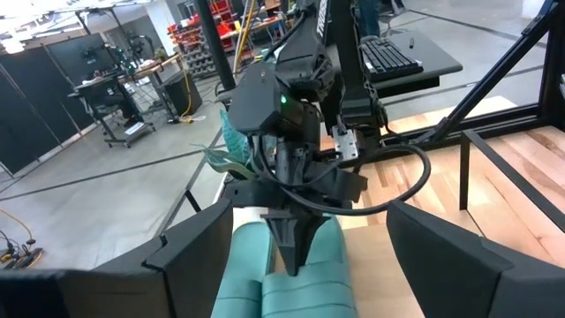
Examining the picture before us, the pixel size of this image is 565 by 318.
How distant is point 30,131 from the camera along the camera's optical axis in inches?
146.03

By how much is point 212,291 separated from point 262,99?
0.23m

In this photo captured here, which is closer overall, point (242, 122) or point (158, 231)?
point (242, 122)

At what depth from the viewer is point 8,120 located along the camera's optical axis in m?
3.55

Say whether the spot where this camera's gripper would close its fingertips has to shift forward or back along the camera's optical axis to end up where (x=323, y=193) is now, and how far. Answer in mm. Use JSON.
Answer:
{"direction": "forward", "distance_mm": 204}

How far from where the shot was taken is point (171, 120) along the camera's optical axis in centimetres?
403.9

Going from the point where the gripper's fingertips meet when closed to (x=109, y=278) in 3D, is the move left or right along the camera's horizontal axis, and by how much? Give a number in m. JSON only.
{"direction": "left", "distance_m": 0.036}

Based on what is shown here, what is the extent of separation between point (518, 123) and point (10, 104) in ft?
16.22

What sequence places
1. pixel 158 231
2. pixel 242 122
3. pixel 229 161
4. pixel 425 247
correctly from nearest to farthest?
pixel 425 247 < pixel 242 122 < pixel 229 161 < pixel 158 231

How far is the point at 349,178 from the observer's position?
30.5 centimetres

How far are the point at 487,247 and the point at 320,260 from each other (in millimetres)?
316

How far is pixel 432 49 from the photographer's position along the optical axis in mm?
1000

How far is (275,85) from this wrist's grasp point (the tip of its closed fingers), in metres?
0.21

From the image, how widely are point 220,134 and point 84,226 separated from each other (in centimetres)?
151.8

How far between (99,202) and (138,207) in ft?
1.89

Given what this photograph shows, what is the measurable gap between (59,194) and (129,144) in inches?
39.92

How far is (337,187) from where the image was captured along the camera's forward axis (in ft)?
1.00

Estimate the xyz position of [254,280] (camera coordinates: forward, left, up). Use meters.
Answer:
(0.362, 0.039, -0.151)

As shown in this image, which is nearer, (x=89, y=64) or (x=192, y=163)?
(x=192, y=163)

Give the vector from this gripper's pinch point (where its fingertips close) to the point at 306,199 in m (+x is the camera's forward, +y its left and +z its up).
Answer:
(0.202, -0.013, -0.022)

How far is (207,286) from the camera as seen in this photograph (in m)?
0.08

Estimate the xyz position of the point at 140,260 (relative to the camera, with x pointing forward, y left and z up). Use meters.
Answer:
(0.061, 0.031, -0.021)

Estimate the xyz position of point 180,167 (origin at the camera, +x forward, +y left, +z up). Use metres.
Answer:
(2.781, 1.020, -0.055)

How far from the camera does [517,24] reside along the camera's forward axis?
3.14 meters

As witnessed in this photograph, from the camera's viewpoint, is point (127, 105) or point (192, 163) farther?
point (127, 105)

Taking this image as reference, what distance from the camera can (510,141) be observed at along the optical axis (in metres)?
0.58

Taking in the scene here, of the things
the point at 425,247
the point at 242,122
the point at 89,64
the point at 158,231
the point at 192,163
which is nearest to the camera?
the point at 425,247
